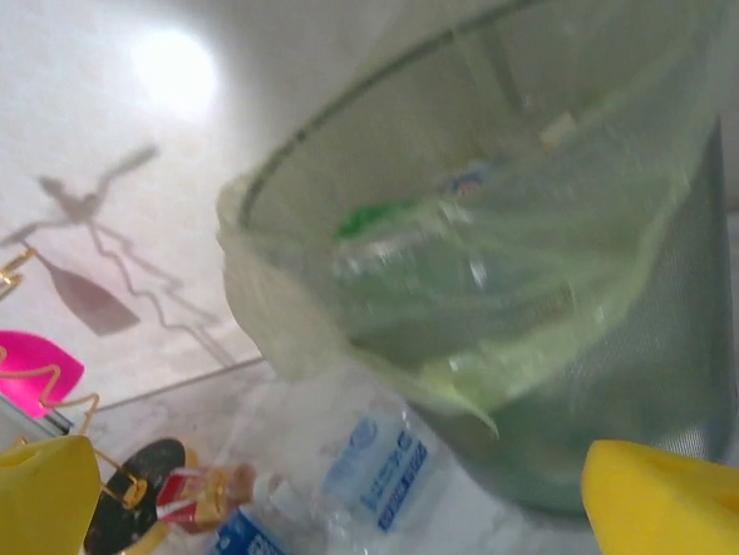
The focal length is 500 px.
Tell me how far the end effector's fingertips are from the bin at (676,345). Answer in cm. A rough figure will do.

22 cm.

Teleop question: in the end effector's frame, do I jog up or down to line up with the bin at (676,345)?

Down.

